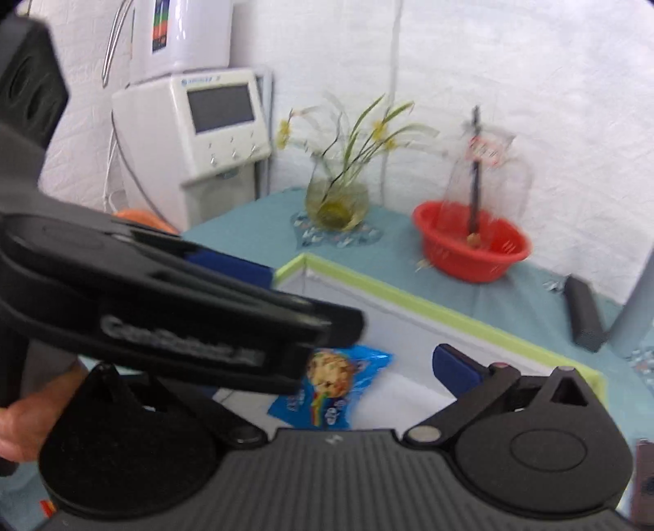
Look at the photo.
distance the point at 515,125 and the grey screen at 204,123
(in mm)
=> 569
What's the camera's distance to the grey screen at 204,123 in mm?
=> 514
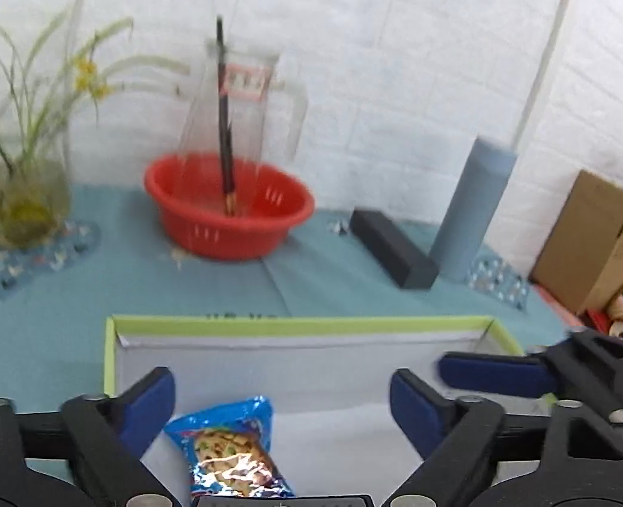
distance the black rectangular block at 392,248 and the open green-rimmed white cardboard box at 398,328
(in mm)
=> 247
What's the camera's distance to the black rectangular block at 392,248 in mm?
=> 542
